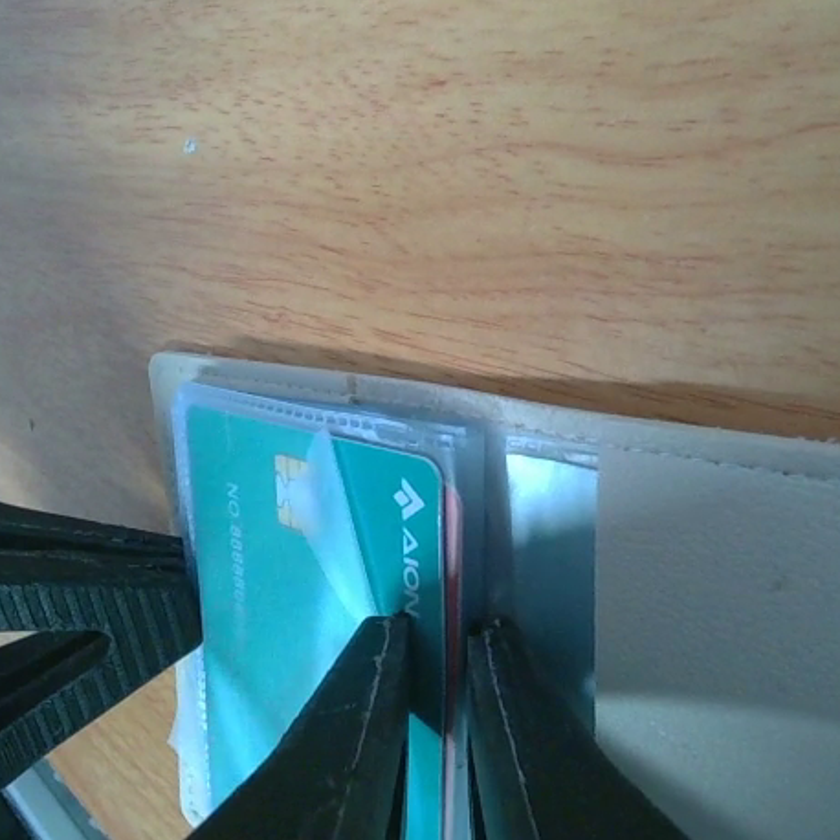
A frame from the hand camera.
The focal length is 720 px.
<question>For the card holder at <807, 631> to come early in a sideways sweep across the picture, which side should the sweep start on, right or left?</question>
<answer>right</answer>
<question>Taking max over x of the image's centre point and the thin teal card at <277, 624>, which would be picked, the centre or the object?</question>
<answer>the centre</answer>
